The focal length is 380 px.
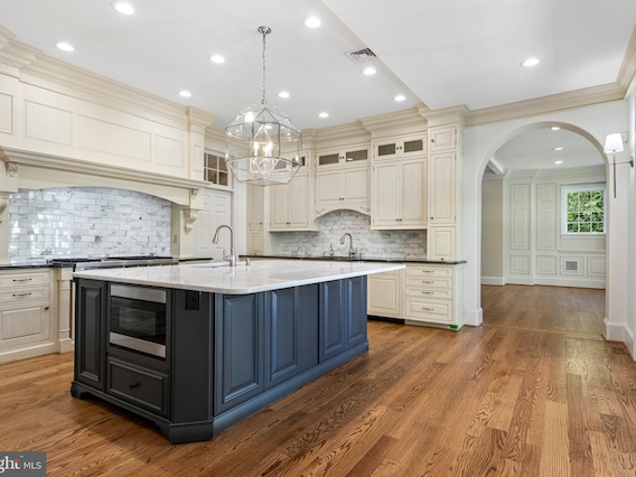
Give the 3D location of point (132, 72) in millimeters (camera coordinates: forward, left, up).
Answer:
(4026, 1932, 1736)

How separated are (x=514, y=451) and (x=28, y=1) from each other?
439 centimetres

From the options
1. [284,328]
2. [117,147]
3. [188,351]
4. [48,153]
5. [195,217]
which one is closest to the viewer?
[188,351]

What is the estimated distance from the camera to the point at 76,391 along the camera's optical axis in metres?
2.68

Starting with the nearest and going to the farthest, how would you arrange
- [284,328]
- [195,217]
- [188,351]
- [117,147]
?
[188,351]
[284,328]
[117,147]
[195,217]

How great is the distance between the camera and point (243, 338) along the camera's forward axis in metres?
2.33

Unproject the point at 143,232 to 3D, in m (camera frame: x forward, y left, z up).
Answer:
(5.08, 2.29, 0.08)

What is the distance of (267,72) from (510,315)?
15.4 feet

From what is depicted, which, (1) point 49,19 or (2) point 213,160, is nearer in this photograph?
(1) point 49,19

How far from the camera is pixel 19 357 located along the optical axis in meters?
3.51

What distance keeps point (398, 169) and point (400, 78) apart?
157 centimetres

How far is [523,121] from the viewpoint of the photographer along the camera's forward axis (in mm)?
4617

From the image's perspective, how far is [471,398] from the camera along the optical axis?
2.68m

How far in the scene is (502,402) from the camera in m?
2.59

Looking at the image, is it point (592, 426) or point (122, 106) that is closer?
point (592, 426)

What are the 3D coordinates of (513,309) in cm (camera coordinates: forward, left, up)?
(601, -312, -113)

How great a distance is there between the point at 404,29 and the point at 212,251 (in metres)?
4.29

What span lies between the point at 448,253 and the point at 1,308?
4685 mm

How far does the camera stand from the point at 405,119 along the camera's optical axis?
521 centimetres

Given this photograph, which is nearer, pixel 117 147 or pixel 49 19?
pixel 49 19

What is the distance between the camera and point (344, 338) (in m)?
3.42

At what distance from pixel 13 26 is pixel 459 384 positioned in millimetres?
4619

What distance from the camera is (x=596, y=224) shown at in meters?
8.75
